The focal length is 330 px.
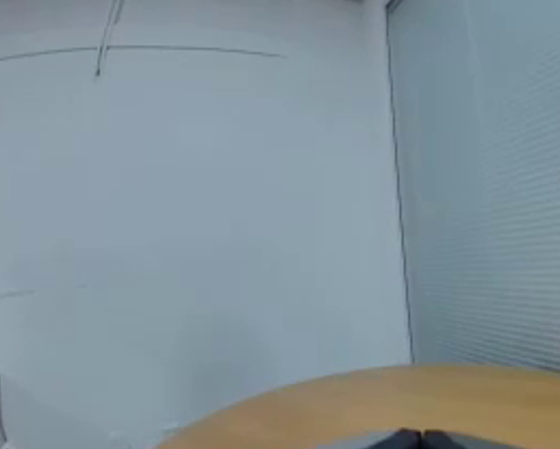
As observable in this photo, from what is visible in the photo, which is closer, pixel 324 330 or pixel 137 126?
pixel 324 330

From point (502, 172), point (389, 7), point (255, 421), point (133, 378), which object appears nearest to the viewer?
point (255, 421)

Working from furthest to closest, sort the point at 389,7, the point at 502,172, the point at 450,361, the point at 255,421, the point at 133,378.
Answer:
the point at 389,7 → the point at 133,378 → the point at 450,361 → the point at 502,172 → the point at 255,421

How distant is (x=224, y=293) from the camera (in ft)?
4.962

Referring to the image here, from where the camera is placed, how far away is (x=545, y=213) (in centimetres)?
66.7

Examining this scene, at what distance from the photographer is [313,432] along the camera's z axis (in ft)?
1.914

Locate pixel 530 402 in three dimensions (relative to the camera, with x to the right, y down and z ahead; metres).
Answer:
(0.485, 0.371, 0.470)

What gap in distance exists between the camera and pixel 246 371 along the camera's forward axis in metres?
1.456

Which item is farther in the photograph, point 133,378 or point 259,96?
point 259,96

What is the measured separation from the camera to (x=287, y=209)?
1.594m

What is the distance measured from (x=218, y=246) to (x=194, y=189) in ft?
0.913

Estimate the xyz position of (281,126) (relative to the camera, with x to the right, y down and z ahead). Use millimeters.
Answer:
(-9, -479, 1678)

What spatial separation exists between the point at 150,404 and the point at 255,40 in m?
1.831

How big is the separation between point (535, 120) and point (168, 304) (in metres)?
1.556

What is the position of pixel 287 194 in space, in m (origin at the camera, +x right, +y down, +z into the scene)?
(0.033, -0.143, 1.610)

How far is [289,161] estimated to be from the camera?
1642 mm

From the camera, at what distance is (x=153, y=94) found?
167.2 cm

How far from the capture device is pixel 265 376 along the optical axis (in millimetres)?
1452

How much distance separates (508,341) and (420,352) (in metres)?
0.547

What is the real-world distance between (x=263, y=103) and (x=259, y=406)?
4.576 ft

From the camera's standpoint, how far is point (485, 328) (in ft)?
2.910

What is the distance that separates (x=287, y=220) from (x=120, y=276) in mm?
782

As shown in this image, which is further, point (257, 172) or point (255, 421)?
point (257, 172)
